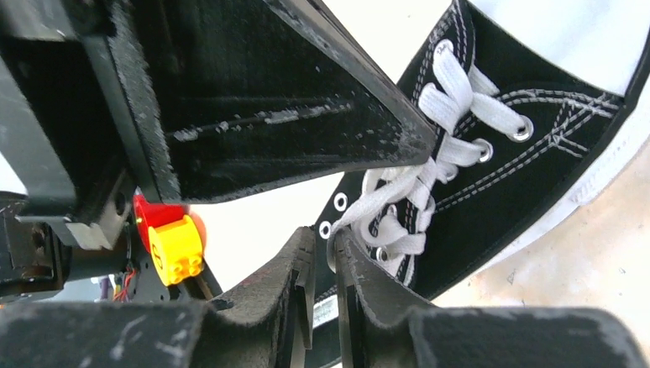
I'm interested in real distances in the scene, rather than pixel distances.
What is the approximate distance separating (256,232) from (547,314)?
25.3cm

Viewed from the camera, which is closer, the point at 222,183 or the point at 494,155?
the point at 222,183

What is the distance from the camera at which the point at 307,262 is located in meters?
0.109

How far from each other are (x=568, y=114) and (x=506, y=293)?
8.5 cm

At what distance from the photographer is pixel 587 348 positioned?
0.031m

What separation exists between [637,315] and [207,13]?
0.579 ft

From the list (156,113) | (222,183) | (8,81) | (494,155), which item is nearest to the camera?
(8,81)

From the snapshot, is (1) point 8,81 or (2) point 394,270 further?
(2) point 394,270

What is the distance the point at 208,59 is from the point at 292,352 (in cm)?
6.8

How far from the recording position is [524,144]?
0.130 m

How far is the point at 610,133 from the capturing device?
11.7cm

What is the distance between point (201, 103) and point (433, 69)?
0.295 feet

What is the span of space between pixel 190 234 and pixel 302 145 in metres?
0.236

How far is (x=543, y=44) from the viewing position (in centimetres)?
12.0

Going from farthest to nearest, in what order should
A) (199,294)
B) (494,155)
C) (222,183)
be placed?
(199,294)
(494,155)
(222,183)

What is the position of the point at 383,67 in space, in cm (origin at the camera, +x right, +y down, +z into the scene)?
(3.3, -6.5, 20.3)

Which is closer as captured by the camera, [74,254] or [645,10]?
[645,10]

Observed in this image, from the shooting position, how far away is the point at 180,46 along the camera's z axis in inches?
3.24

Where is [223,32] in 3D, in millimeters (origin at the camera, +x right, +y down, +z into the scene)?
(-23, -34, 82)

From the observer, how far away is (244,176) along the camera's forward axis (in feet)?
0.352

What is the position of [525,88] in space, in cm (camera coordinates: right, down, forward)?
(7.0, -3.3, 12.4)

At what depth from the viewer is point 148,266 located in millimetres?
362

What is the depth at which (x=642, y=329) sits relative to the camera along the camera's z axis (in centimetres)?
13.2
